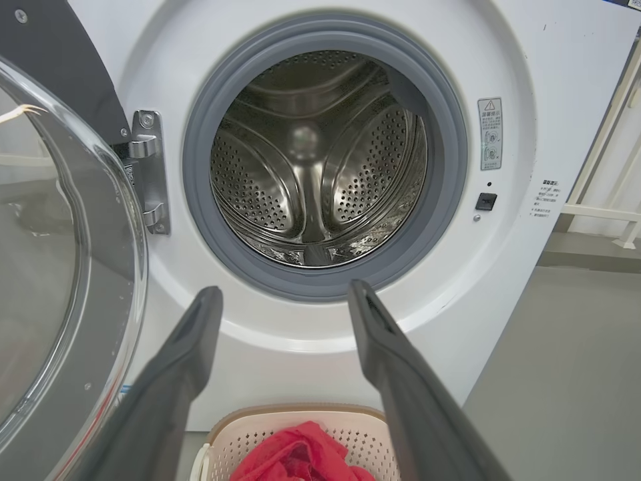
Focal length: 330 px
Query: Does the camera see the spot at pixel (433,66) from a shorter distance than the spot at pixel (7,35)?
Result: no
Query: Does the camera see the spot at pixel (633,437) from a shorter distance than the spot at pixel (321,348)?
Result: no
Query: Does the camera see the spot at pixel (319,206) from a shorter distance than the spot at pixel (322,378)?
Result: no
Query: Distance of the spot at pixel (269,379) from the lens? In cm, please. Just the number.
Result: 47
